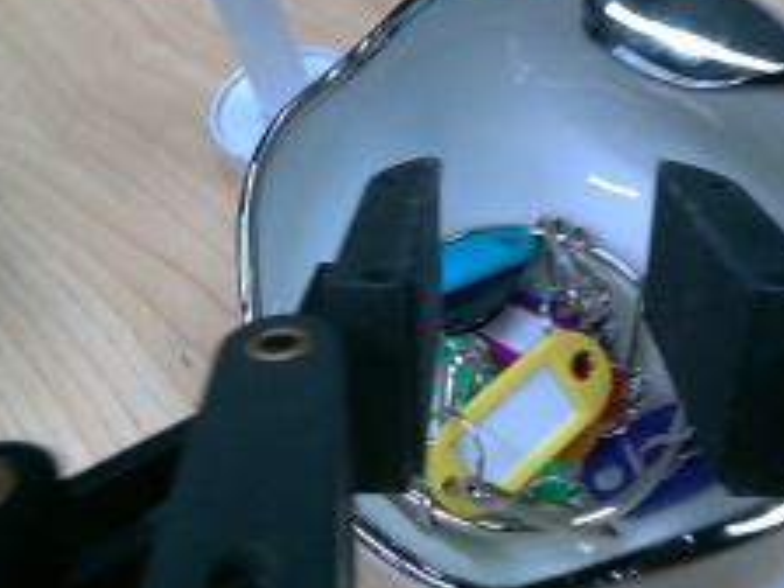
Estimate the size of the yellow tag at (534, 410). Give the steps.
Real size ≈ 4.8 cm
Edges: (435, 498), (603, 350)
Size in the image = √((603 − 435)² + (498 − 350)²) = 224 px
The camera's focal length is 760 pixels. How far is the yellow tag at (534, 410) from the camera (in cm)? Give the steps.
Depth = focal length × real size / size in the image = 760 × 4.8 / 224 = 16.3 cm
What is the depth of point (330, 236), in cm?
18.4
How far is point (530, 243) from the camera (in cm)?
19.8
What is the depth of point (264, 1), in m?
0.235
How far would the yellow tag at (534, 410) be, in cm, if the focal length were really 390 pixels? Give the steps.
Depth = focal length × real size / size in the image = 390 × 4.8 / 224 = 8.4 cm
